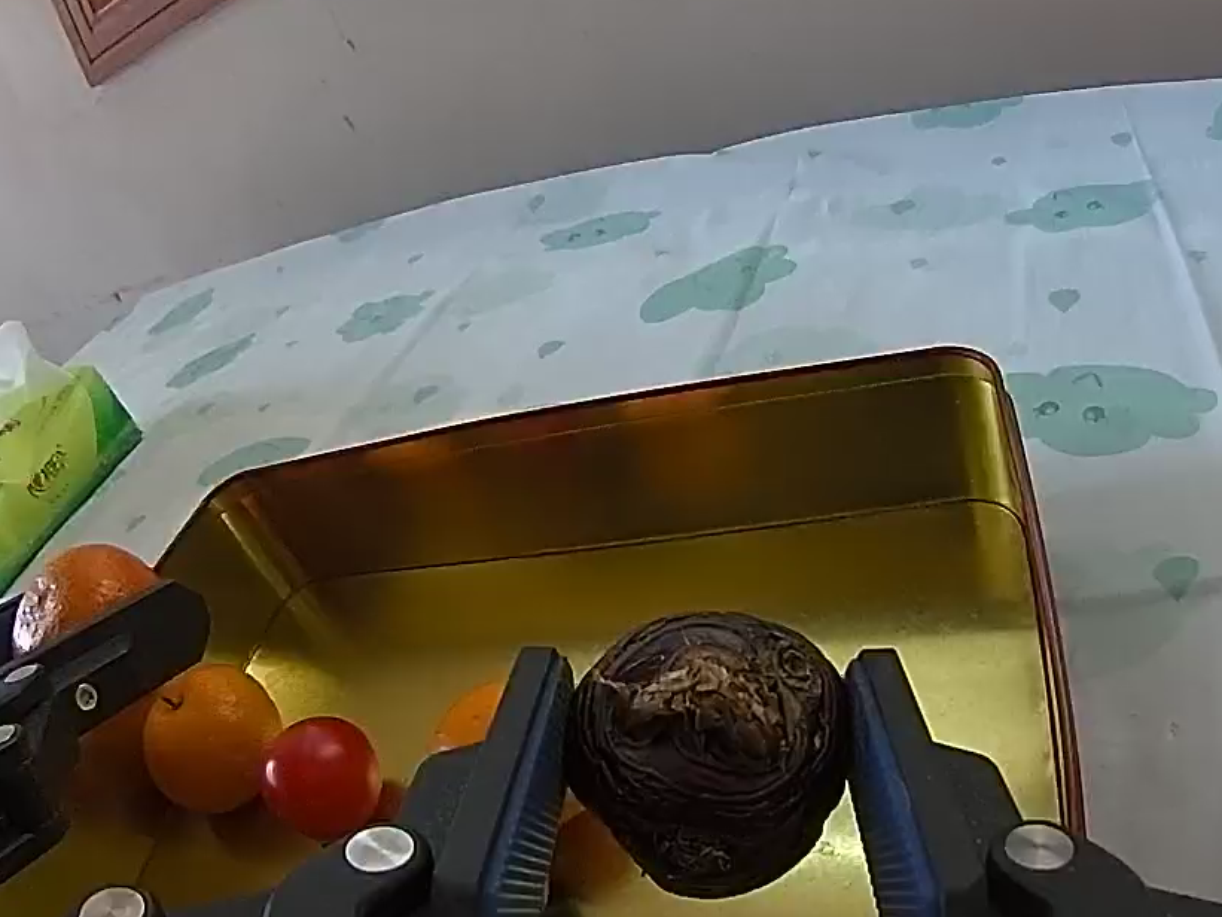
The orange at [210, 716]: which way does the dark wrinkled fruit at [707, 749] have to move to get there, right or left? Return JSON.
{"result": "left"}
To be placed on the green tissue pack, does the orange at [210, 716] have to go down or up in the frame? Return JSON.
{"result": "up"}
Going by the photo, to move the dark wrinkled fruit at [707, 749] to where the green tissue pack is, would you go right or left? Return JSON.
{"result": "left"}
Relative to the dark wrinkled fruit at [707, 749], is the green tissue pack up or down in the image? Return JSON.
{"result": "up"}
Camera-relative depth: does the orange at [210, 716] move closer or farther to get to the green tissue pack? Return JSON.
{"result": "farther"}
